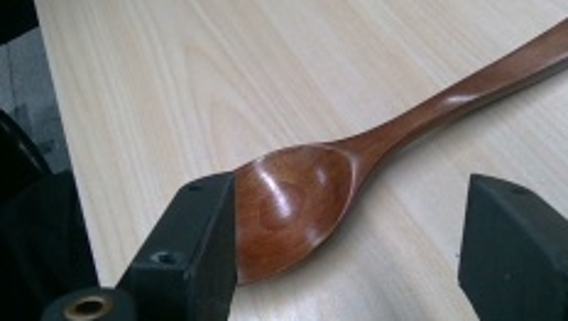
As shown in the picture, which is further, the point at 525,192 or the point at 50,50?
the point at 50,50

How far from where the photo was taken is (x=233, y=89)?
0.22 metres

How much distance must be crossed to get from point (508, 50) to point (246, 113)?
0.10m

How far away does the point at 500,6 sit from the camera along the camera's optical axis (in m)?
0.19

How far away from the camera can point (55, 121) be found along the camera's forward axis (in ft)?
4.58

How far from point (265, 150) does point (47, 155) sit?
127.7 cm

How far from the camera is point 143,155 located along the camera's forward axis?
0.22 metres

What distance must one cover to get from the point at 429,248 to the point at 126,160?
13.1cm

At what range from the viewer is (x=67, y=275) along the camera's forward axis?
0.33 m

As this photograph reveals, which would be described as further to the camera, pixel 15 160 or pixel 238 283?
pixel 15 160

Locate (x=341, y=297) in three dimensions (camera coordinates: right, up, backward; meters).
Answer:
(0.017, -0.040, -0.155)

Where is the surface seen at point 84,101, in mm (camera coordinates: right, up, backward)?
(-94, 28, -254)

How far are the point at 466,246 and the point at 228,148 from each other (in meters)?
0.12

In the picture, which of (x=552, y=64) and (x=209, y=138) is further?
(x=209, y=138)

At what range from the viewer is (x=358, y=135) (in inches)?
6.65

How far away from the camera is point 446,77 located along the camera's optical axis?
18.0 centimetres

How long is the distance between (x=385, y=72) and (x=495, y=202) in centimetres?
11.0

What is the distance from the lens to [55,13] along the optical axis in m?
0.31

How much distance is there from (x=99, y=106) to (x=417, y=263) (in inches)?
6.52

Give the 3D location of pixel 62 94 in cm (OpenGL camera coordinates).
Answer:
(-10.9, 3.2, -26.4)

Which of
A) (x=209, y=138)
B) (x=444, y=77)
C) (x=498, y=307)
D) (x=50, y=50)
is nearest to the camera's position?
(x=498, y=307)

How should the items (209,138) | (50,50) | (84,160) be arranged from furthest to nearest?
(50,50) → (84,160) → (209,138)

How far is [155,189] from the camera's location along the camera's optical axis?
8.14 inches
